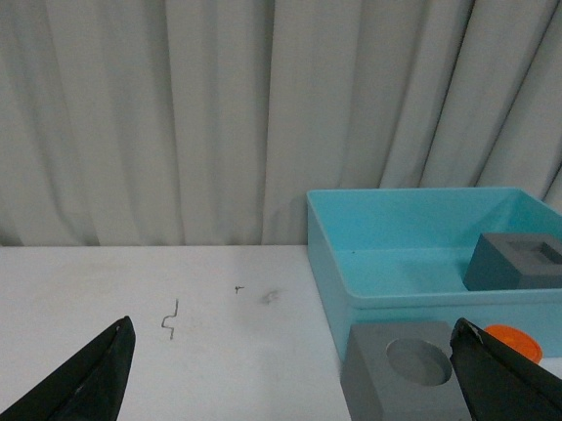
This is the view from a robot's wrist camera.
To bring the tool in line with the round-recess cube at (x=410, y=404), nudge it right.
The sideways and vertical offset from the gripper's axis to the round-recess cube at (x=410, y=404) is 109 mm to the right and 176 mm down.
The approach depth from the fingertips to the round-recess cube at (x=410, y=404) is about 107 mm.
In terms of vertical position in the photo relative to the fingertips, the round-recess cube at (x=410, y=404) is further down.
